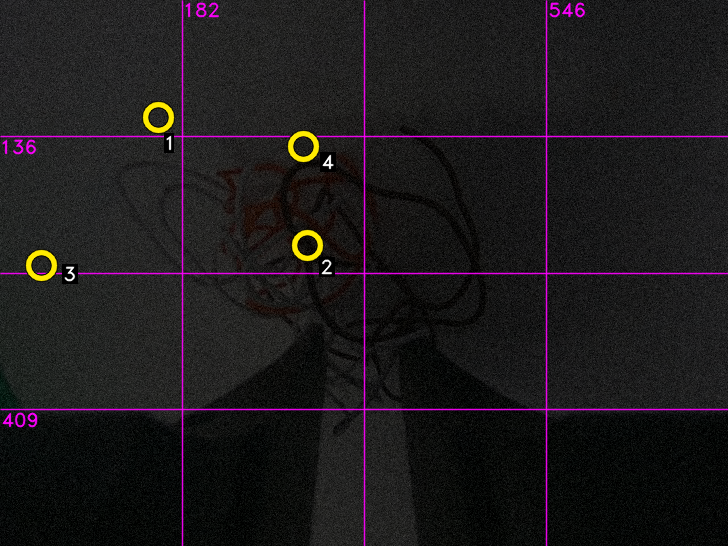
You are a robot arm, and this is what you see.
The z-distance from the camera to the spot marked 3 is 26.3 centimeters.
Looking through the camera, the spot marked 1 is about 16.9 centimeters away.
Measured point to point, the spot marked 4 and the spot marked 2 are 3.4 centimeters apart.
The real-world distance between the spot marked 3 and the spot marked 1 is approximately 15.8 centimeters.
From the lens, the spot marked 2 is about 13.3 centimeters away.
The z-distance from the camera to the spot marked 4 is 14.2 centimeters.
